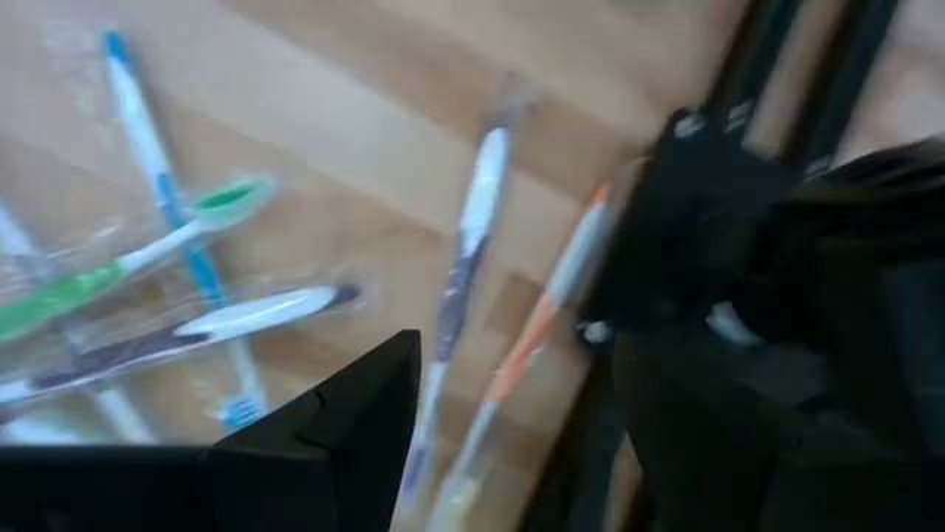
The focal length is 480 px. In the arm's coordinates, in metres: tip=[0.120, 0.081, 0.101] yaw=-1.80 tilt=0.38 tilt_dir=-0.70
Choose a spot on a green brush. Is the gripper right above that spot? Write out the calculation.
Green brush: at (228, 207)
Spot straight below the gripper: (449, 302)
Gap right in the picture ≈ -0.095 m
Gap up in the picture ≈ 0.042 m
Picture right, in the arm's axes = (cos(yaw), sin(yaw)) = (cos(-1.80), sin(-1.80)) = (-0.227, -0.974)
Picture up, in the arm's axes = (-sin(yaw), cos(yaw)) = (0.974, -0.227)
Move = gap right · picture right + gap up · picture up = -0.095 · (-0.227, -0.974) + 0.042 · (0.974, -0.227) = (0.062, 0.083) m
Goal = tip + move = (0.120, 0.081) + (0.062, 0.083) = (0.182, 0.164) m
Distance to move = √(0.062² + 0.083²) = 0.104 m
Lined up (within 0.02 m)? 0.104 ≥ 0.02, so no
